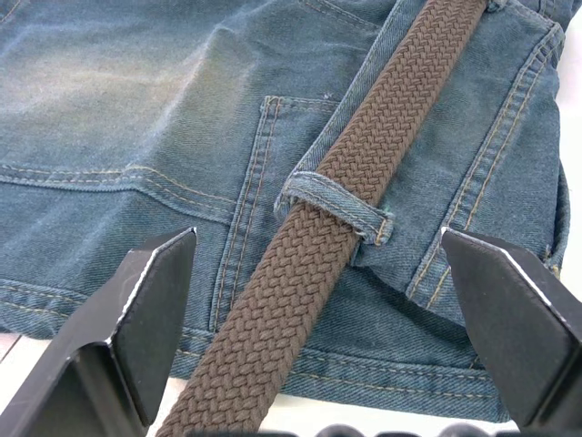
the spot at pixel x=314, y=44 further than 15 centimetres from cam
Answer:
yes
